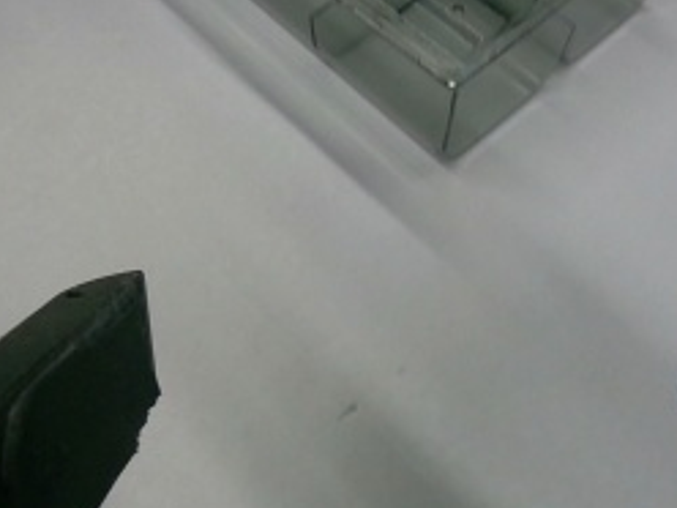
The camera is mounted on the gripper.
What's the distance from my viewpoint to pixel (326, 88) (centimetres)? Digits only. 21.5
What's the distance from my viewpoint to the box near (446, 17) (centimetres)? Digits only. 22.6
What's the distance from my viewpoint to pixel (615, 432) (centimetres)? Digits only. 16.2
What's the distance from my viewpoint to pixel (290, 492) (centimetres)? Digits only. 16.1
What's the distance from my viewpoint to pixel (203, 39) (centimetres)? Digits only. 22.8
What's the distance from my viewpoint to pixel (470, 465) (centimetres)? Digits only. 16.1
